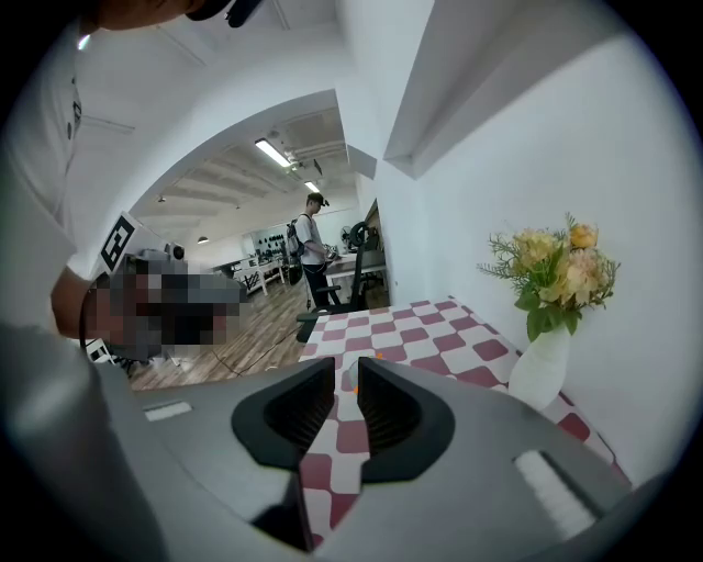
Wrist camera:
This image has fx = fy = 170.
the spot at (x=250, y=341) depth (from camera) (m) ... 2.0
the spot at (x=331, y=139) distance from viewpoint (m) ... 2.7
camera depth of the spot at (x=341, y=145) (m) ... 2.6
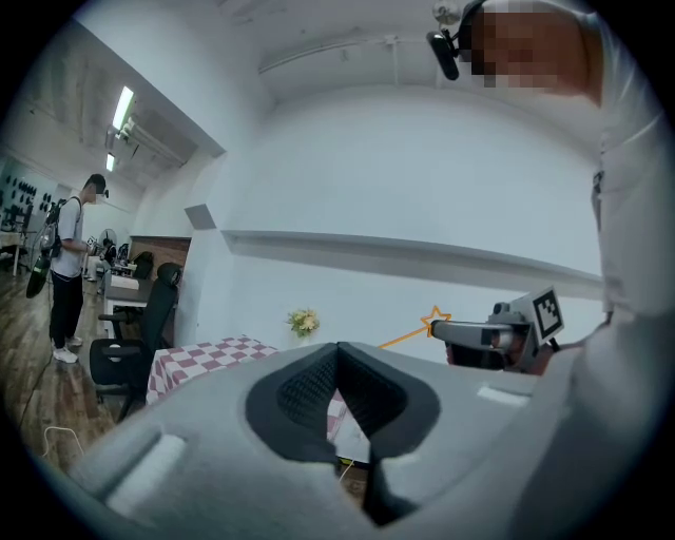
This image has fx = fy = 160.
the spot at (x=341, y=407) depth (from camera) (m) ... 0.5
the spot at (x=247, y=251) distance from viewpoint (m) ... 1.1
camera depth of the spot at (x=251, y=247) (m) ... 1.1
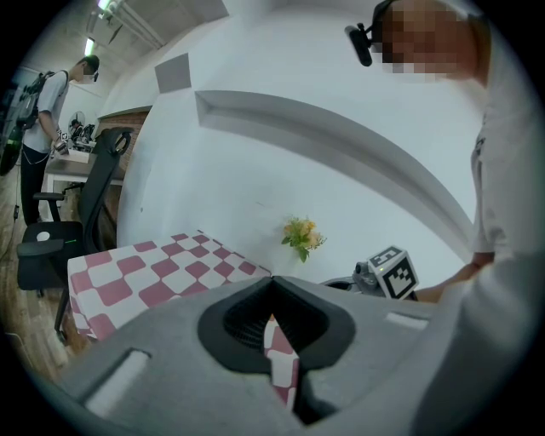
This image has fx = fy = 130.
the spot at (x=368, y=176) depth (from camera) (m) ... 0.5
the spot at (x=381, y=248) distance from viewpoint (m) ... 0.5
camera depth of the spot at (x=244, y=193) (m) ... 0.6
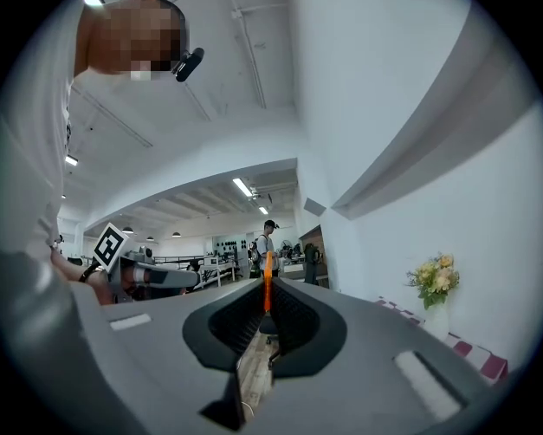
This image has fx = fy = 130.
the spot at (x=166, y=173) depth (from camera) (m) ... 1.7
the spot at (x=281, y=125) distance from viewpoint (m) ... 1.5
camera depth of the spot at (x=242, y=216) (m) ... 5.0
